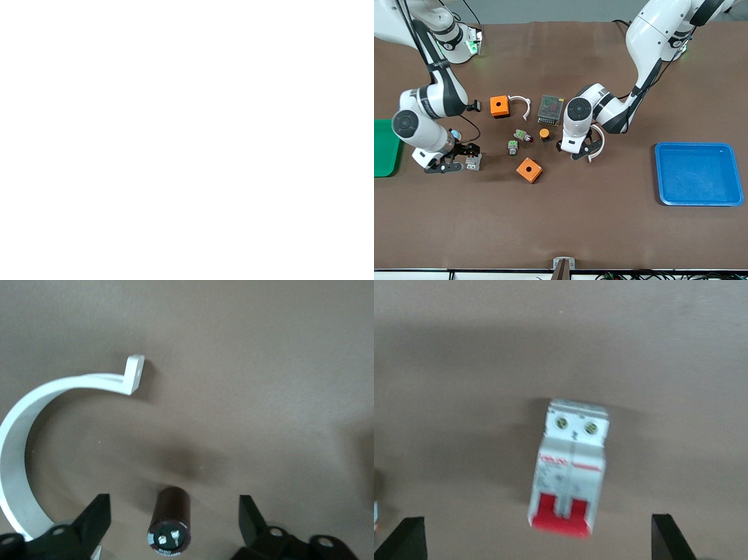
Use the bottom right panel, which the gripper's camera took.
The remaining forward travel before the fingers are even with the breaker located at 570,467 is 4.9 centimeters.
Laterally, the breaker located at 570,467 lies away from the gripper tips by 1.5 centimeters to the right.
